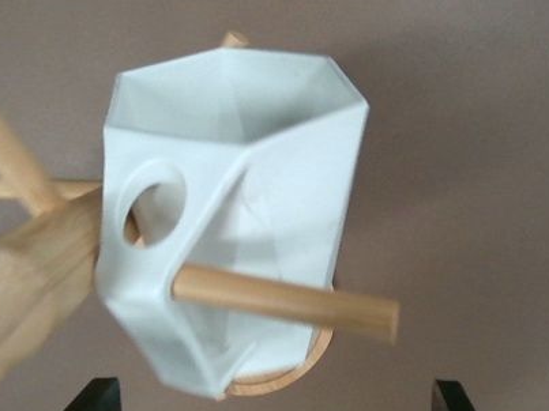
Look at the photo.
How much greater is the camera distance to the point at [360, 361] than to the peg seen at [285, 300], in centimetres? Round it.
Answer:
Close to 30 cm.
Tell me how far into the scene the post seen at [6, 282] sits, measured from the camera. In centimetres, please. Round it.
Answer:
Close to 11 cm.
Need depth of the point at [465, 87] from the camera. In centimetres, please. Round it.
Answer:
It's roughly 39 cm from the lens.
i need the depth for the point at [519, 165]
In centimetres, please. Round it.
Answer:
Maybe 40 cm.
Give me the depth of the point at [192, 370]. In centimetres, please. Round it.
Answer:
The camera is 15 cm from the point at [192, 370].
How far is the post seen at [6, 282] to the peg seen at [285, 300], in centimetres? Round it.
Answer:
Estimated: 6 cm.
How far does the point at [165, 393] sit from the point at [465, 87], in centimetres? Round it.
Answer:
approx 33 cm
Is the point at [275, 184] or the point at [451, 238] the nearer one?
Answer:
Should be the point at [275, 184].
